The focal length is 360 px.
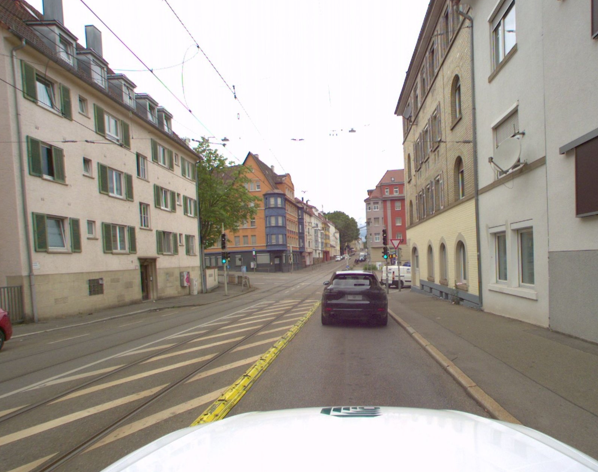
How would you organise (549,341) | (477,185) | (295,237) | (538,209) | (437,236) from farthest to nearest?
(295,237)
(437,236)
(477,185)
(538,209)
(549,341)

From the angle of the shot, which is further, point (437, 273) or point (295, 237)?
point (295, 237)

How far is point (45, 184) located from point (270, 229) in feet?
169

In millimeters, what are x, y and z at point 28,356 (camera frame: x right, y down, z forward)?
(-5488, 2495, 8110)

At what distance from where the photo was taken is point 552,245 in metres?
6.92

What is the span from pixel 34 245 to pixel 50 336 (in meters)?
5.66

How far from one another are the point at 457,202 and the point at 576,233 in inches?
323

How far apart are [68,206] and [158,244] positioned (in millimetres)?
7452

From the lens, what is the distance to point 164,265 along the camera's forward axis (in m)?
25.3

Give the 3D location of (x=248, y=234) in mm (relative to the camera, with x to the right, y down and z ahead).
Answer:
(-8898, -17, 69466)

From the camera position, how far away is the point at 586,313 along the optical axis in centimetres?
580

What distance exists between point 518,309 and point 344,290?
182 inches

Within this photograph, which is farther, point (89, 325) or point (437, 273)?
point (437, 273)

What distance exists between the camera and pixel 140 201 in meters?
23.2

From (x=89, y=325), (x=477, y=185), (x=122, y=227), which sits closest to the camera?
(x=477, y=185)

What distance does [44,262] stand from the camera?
15931 millimetres

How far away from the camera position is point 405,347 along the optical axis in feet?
23.7

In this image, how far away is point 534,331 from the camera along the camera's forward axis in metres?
7.18

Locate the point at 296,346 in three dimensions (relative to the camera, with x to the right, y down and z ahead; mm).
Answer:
(-14, 2309, 7528)

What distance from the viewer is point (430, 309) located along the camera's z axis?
42.7 ft

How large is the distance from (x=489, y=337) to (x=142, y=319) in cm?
1253

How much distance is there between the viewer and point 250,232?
227 ft

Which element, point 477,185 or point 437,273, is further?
point 437,273
